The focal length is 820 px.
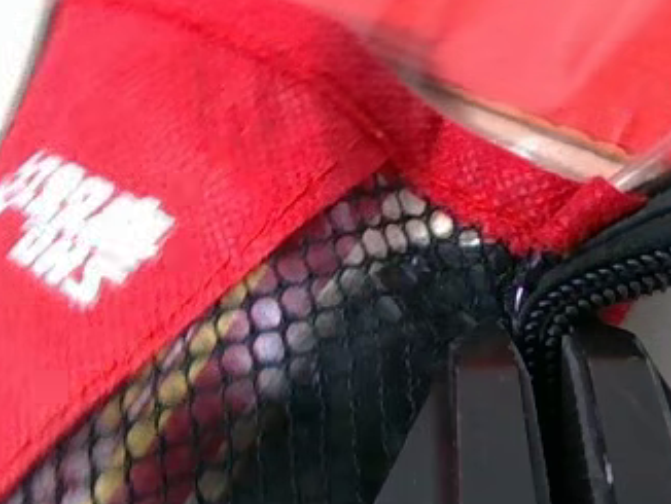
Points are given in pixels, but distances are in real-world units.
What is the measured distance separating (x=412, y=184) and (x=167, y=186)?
3.4cm

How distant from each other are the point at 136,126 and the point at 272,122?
2.2 centimetres

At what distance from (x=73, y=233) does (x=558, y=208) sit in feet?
0.222

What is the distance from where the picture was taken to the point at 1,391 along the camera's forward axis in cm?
11.7

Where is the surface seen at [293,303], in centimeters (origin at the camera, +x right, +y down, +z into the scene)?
(-0.5, 0.6, 10.1)

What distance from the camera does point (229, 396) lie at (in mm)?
100

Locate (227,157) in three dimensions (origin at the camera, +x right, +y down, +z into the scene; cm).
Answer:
(-1.4, -1.2, 11.1)

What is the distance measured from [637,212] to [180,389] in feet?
0.192

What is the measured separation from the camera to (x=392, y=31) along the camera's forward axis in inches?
4.58

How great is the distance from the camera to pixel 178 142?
11.5cm

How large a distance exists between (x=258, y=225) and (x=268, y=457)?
2.9cm

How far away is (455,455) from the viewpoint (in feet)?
0.223

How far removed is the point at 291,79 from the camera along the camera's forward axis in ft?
0.363

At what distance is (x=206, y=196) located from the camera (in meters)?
0.110

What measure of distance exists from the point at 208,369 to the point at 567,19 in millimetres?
64

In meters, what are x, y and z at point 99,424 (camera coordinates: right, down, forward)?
(-0.029, 0.022, 0.106)

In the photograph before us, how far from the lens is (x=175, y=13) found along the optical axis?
123mm

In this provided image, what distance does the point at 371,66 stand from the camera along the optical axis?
0.353ft
